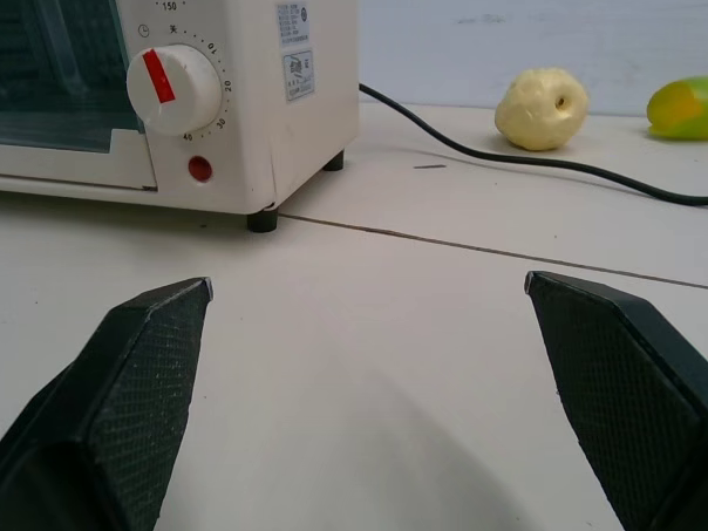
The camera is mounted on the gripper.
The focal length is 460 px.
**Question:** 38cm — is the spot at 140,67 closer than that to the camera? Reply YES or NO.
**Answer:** YES

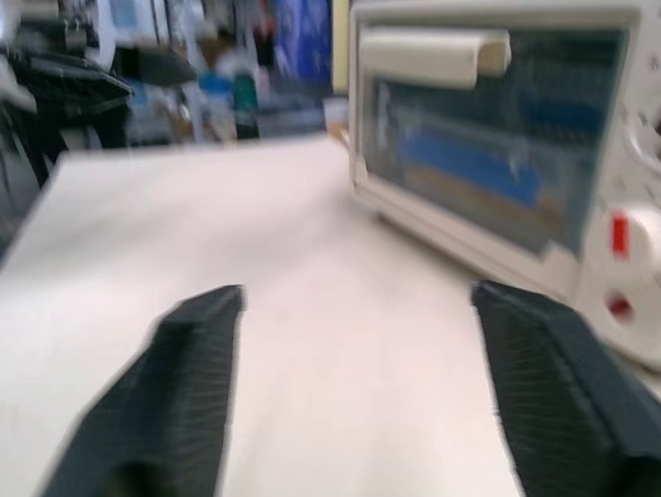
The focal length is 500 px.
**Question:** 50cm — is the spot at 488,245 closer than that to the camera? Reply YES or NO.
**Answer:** YES

